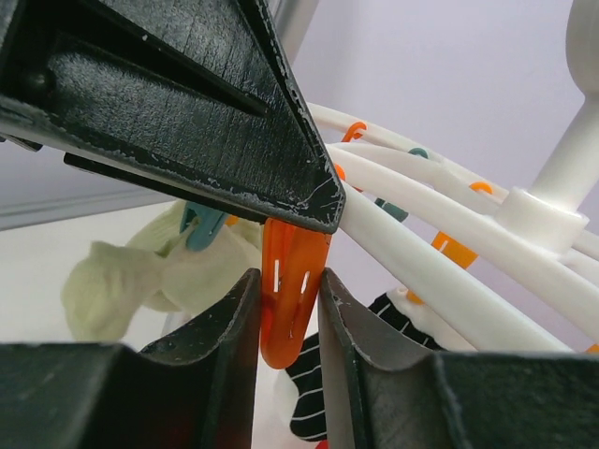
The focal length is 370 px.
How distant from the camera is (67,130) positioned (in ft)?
0.218

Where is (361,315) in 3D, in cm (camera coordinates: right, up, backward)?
(1.6, -2.3, -9.5)

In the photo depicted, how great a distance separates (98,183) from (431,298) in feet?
2.373

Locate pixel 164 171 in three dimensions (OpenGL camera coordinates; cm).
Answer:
(-2.9, 1.2, -7.8)

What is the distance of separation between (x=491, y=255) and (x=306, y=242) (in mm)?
62

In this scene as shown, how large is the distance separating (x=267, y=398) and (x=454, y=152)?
0.408 m

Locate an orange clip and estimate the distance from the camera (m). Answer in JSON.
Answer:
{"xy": [285, 338], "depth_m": 0.139}

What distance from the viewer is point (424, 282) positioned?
0.307ft

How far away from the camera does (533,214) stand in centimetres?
11.7

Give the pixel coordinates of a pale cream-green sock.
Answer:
(123, 282)

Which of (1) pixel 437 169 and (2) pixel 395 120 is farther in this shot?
(2) pixel 395 120

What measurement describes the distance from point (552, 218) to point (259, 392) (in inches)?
17.40

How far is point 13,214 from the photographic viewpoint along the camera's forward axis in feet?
1.802

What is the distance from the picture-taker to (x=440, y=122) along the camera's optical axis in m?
0.492

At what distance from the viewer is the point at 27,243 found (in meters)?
0.498

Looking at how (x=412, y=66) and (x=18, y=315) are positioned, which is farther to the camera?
(x=412, y=66)

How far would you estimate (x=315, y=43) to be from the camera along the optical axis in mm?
595

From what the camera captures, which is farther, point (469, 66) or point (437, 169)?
point (469, 66)

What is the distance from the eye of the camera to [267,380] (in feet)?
1.620
